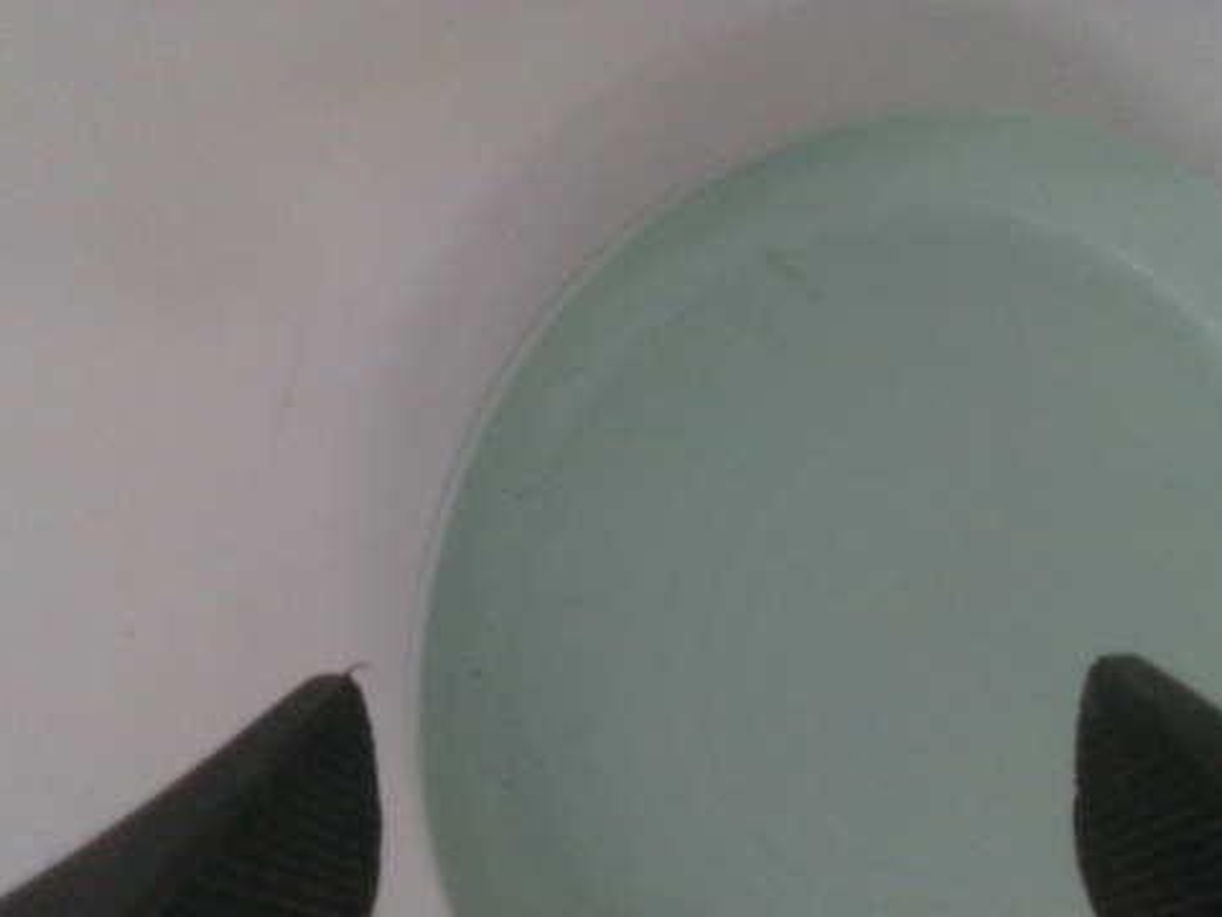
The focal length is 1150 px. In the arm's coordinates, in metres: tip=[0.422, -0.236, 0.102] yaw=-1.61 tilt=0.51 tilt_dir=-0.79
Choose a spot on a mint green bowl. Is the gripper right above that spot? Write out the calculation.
Mint green bowl: pixel (927, 538)
Spot straight below the gripper: (547, 653)
Offset right in the picture ≈ 0.071 m
Offset up in the picture ≈ 0.015 m
Picture right, in the arm's axes = (cos(yaw), sin(yaw)) = (cos(-1.61), sin(-1.61)) = (-0.039, -0.999)
Picture up, in the arm's axes = (-sin(yaw), cos(yaw)) = (0.999, -0.039)
Move = offset right * picture right + offset up * picture up = 0.071 * (-0.039, -0.999) + 0.015 * (0.999, -0.039) = (0.012, -0.072) m
New position = tip + move = (0.422, -0.236) + (0.012, -0.072) = (0.434, -0.308) m
Length of the move = sqrt(0.012^2 + (-0.072)^2) = 0.073 m
Lined up (within 0.02 m)? 0.073 >= 0.02, so no
